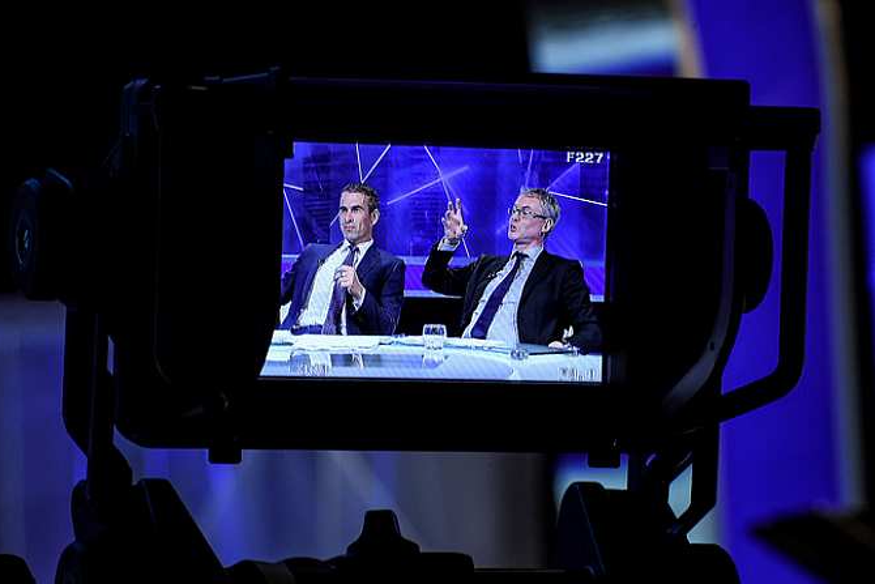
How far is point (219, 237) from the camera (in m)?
2.370
